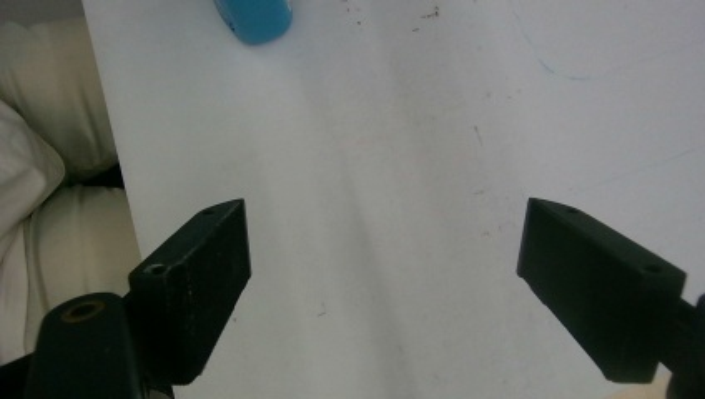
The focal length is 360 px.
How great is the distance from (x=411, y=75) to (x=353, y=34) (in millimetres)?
52

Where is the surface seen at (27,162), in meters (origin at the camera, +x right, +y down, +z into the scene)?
(-0.292, -0.035, 0.324)

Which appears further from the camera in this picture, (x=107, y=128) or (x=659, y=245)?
(x=107, y=128)

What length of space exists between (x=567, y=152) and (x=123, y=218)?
393mm

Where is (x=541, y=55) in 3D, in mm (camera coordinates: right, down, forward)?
(136, -103, 256)

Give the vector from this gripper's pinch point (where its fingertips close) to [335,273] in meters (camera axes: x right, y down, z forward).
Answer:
(-0.019, 0.038, 0.116)

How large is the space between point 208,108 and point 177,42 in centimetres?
5.7

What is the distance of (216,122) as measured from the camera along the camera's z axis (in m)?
0.24

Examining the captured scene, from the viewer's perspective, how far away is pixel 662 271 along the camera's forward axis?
6.3 cm

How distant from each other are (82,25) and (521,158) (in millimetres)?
463

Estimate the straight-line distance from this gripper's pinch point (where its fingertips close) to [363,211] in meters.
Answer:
0.12

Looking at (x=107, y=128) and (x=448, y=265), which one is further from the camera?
(x=107, y=128)

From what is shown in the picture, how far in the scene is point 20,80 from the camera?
0.36m

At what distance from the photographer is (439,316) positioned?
0.738 ft

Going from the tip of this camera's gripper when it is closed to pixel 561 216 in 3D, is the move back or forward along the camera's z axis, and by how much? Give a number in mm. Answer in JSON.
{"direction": "back", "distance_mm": 28}

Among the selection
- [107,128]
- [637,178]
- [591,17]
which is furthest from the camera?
[107,128]

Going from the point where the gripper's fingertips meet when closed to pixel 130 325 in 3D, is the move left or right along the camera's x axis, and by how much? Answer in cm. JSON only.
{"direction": "left", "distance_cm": 4.7}

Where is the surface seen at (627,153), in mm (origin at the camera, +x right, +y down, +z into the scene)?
(188, -32, 244)

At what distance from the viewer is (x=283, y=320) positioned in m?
0.22

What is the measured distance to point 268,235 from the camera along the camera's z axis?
0.23m

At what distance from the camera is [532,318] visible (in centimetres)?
22.5

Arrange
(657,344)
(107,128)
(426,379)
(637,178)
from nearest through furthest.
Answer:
(657,344) → (426,379) → (637,178) → (107,128)

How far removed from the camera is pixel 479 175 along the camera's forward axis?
0.24 meters

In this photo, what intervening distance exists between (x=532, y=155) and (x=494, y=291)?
95 mm

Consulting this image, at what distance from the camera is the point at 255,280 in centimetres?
22.8

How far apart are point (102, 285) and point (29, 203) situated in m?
0.10

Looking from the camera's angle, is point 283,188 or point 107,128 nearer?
point 283,188
